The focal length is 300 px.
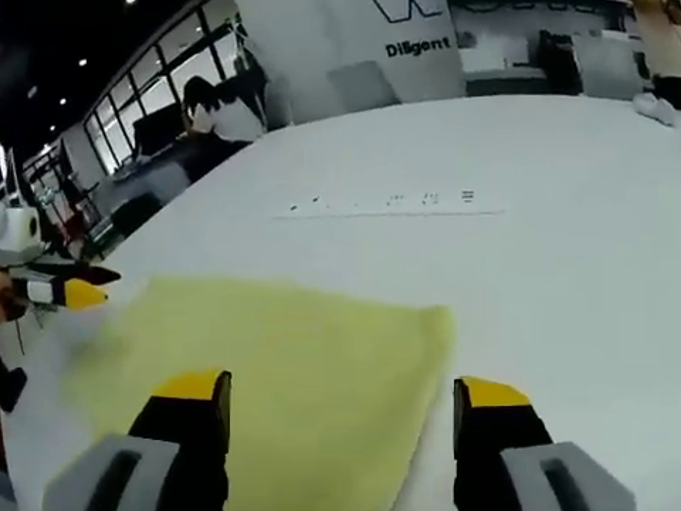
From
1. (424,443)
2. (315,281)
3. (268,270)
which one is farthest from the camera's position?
(268,270)

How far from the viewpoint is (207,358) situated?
0.220 metres

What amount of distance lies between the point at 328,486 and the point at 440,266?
0.184m

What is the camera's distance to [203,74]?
2979 mm

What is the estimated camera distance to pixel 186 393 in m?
0.085

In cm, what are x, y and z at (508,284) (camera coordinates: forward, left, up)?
(19.9, -12.6, -2.3)

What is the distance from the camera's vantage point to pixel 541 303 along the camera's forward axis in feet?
0.575

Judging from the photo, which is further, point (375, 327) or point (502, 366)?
point (375, 327)

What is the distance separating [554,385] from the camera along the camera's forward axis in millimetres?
129

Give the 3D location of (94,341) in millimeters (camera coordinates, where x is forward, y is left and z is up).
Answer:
(290, 329, -121)

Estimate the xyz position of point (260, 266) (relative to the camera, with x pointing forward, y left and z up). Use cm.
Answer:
(31.7, 8.7, -1.2)

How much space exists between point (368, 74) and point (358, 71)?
0.235ft

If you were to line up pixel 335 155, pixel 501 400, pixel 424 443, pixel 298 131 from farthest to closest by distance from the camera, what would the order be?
pixel 298 131
pixel 335 155
pixel 424 443
pixel 501 400

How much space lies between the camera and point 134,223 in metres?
2.136

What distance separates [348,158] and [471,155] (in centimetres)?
22.0

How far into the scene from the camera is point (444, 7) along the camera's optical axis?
1565 millimetres

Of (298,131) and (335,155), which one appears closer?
(335,155)

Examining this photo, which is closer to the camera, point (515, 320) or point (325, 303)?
point (515, 320)

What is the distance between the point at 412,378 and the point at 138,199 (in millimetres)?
2737

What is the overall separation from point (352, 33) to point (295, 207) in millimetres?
2276

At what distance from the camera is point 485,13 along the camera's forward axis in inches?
57.67

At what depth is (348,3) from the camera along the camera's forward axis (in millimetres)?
1744

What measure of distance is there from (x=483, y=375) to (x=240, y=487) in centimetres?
15.9
